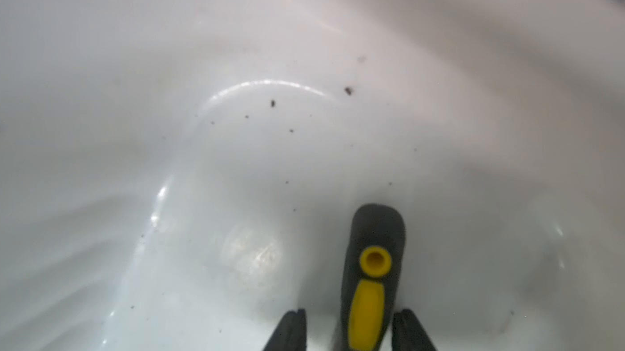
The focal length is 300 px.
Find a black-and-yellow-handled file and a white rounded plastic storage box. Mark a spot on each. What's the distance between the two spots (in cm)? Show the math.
Black-and-yellow-handled file: pixel (376, 241), depth ≈ 8.3 cm
White rounded plastic storage box: pixel (266, 114), depth ≈ 8.4 cm
Offset in the image plane ≈ 4.5 cm
Depth offset = 8.4 − 8.3 = 0.1 cm
Distance = √(offset in the image plane² + depth offset²) = √(4.5² + 0.1²) = 4.5 cm
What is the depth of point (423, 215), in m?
0.090
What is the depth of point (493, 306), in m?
0.095
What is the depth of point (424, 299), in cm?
9.5
